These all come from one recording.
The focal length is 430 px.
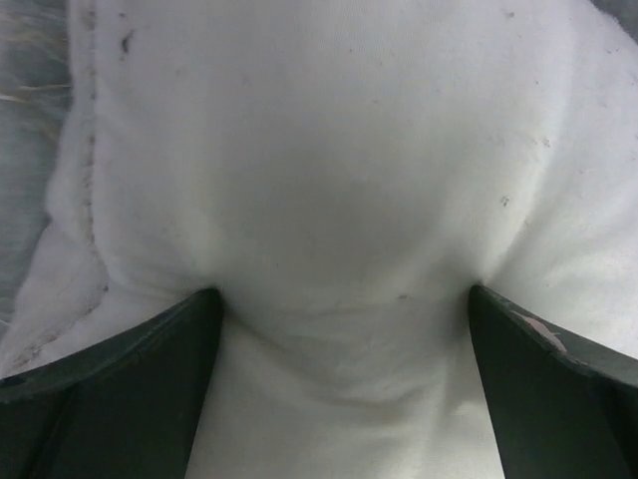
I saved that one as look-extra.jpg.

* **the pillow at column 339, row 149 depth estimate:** 132 millimetres.
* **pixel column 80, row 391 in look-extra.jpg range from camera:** 73 millimetres.
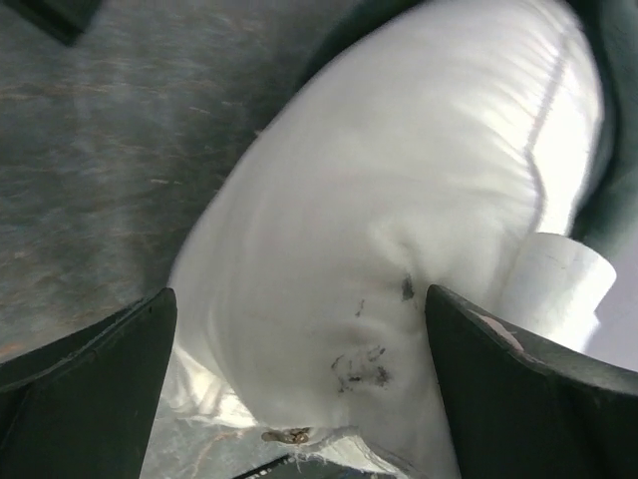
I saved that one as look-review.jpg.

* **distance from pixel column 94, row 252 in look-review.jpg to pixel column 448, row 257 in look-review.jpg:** 282 millimetres.
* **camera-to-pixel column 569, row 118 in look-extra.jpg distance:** 137 millimetres.
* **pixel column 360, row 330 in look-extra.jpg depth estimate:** 141 millimetres.
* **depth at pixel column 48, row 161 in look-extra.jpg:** 180 millimetres.
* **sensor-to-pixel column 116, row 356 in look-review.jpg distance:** 98 millimetres.
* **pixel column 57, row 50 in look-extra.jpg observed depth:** 166 millimetres.
